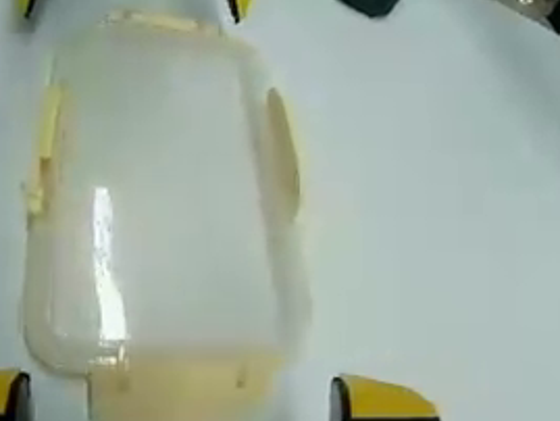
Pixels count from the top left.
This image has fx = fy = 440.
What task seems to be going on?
Probably handling or opening a lidded container.
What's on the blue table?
The table is actually white, and a clear-lidded container with pale yellow latches is on it.
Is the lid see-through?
Yes, it's translucent.
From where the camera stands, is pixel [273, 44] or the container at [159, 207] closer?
The container at [159, 207]
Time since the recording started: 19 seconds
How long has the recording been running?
It has been running for 19 seconds.
